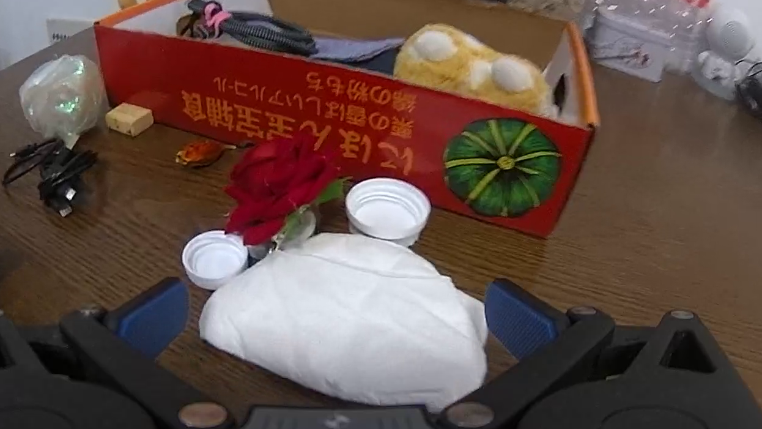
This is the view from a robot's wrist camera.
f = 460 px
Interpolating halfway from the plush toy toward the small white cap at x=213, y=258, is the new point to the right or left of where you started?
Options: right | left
left
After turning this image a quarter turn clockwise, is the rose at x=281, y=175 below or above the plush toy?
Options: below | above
above
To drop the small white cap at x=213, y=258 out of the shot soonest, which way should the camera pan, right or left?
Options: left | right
right
